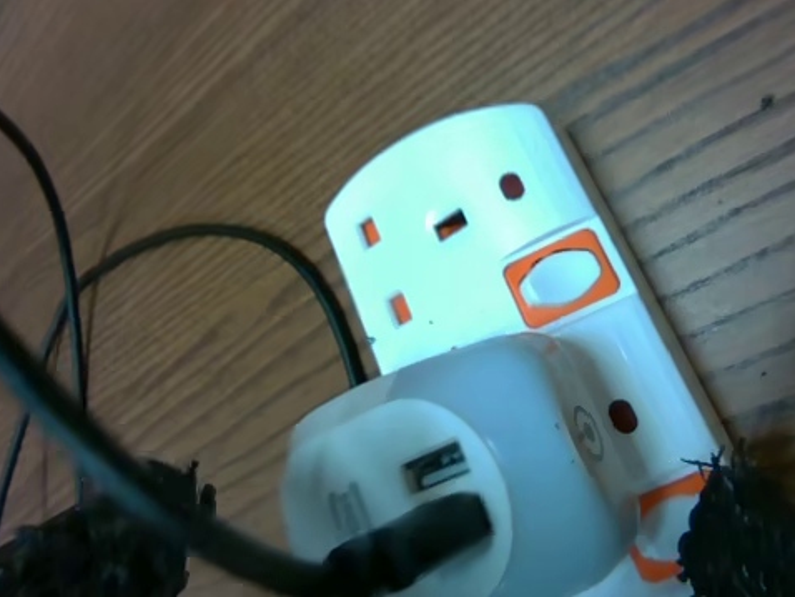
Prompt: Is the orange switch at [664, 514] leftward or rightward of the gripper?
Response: The answer is right.

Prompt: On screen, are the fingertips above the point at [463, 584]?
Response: Yep.

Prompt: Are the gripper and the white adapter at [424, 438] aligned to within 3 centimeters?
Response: Yep

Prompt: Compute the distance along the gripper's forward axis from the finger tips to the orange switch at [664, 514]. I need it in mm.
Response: The orange switch at [664, 514] is 5 millimeters ahead.

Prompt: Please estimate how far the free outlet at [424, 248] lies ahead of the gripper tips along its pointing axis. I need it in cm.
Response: Something like 5 centimeters.

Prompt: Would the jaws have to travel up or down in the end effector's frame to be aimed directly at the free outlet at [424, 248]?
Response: Move the gripper up.

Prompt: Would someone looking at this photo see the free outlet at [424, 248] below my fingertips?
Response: Nope.

